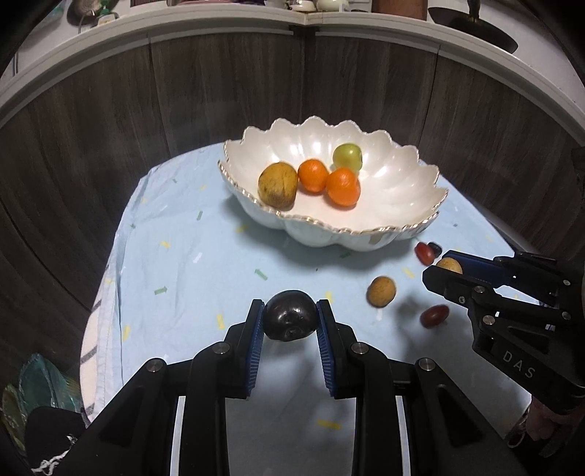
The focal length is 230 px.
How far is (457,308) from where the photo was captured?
0.598 ft

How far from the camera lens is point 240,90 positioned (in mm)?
444

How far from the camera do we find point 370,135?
1.085ft

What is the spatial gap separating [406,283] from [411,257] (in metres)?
0.039

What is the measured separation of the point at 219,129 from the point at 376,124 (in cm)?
40.3

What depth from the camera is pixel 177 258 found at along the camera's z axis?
219 millimetres

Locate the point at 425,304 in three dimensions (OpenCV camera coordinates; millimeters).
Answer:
(134, 55, 188)

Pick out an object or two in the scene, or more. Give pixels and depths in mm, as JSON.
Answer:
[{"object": "dark plum", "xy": [291, 319], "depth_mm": 102}, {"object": "brown fruit", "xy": [278, 184], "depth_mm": 253}, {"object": "green fruit", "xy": [347, 157], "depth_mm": 300}, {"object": "light blue cloth", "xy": [183, 249], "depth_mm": 228}, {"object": "white scalloped bowl", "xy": [399, 183], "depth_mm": 298}, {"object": "red cherry tomato", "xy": [434, 315], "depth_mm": 166}]

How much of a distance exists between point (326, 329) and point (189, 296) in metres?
0.149

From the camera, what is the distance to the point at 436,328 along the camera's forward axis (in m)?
0.170

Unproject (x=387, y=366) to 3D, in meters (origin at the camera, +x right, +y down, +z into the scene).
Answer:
(0.033, 0.039, 0.063)

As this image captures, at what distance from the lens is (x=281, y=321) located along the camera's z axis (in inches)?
3.97

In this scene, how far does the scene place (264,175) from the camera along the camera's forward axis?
262mm

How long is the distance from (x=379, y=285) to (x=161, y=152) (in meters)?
0.483

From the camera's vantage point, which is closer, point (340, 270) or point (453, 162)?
point (340, 270)

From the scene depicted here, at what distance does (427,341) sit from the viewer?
0.534 feet

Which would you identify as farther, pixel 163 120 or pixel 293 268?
pixel 163 120

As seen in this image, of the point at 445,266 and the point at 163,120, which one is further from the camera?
the point at 163,120
